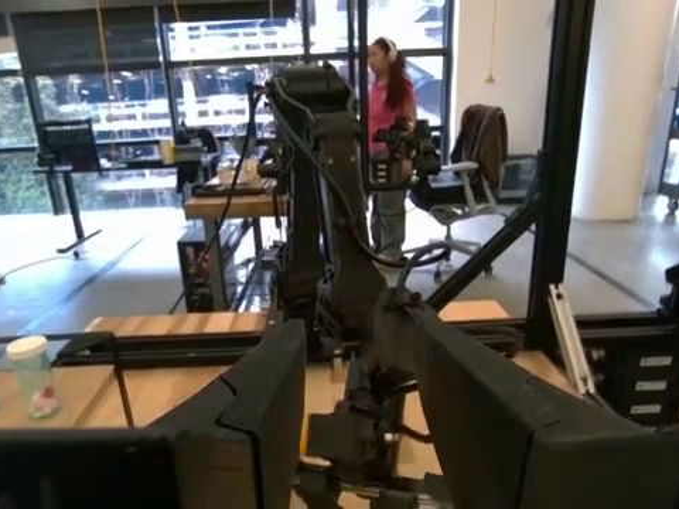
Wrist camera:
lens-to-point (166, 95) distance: 424 cm
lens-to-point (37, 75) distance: 412 cm
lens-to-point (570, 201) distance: 63 cm
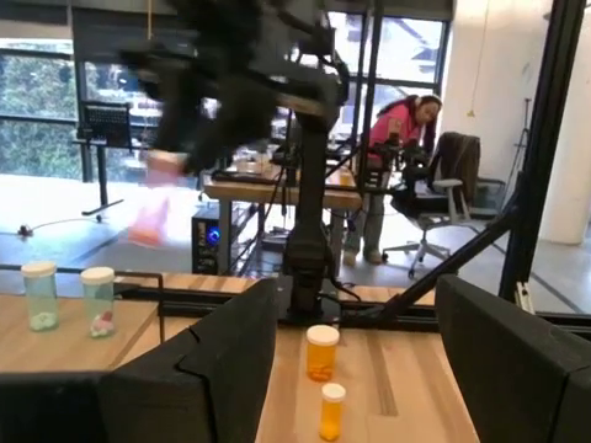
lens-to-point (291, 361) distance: 60 cm
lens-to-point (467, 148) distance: 295 cm
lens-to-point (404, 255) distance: 340 cm
